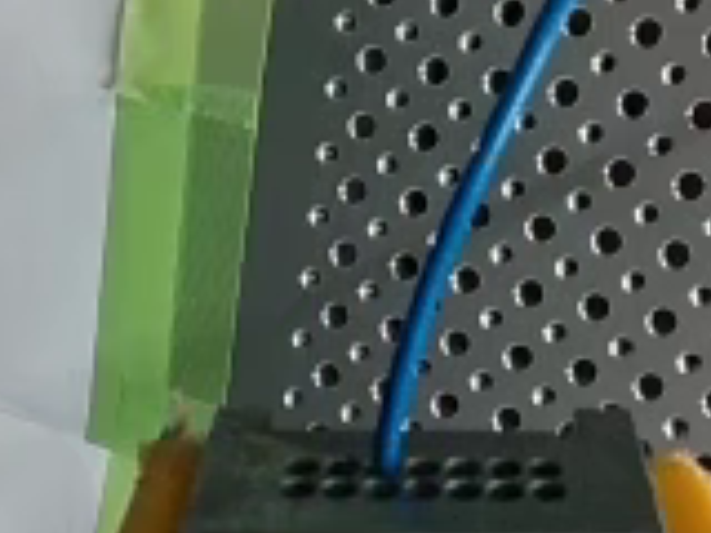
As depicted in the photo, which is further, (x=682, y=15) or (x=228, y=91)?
(x=228, y=91)

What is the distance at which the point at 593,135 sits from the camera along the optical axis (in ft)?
1.28

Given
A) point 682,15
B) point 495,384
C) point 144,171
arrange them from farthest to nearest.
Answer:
point 144,171 > point 495,384 > point 682,15

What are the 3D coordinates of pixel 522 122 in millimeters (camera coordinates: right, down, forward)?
(49, -43, 393)

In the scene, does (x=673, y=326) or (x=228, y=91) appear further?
(x=228, y=91)

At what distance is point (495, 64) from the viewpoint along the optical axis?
39.2cm

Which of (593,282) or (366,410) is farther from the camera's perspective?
(366,410)

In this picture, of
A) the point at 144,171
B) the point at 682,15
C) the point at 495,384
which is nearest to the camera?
the point at 682,15

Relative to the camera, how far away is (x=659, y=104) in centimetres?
37.7

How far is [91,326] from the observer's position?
0.45 metres

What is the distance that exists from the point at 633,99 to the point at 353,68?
0.09m

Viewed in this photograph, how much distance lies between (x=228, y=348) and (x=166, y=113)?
0.08m

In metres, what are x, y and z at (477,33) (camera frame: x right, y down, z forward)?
(0.036, -0.068, 0.393)

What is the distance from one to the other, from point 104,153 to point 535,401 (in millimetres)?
163

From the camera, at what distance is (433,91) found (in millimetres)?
399

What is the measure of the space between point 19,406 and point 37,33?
0.421 feet

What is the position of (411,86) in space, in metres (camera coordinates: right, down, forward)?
(0.017, -0.054, 0.402)

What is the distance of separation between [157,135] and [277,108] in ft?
0.14

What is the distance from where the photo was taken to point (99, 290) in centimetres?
45.1

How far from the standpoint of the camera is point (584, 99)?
384mm

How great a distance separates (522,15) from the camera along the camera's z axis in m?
0.39

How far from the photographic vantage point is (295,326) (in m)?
0.43

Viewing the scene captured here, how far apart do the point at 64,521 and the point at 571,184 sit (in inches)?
8.51
